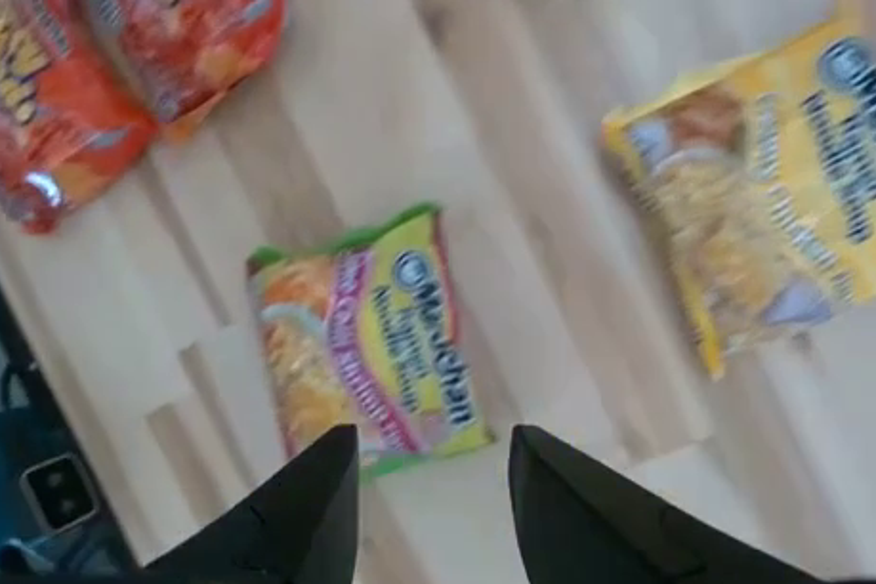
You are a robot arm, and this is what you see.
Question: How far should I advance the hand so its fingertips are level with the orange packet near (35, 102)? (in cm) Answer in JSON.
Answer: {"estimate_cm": 27.2}

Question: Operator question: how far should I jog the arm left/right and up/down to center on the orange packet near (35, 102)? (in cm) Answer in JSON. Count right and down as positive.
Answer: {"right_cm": -20.6, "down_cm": -6.4}

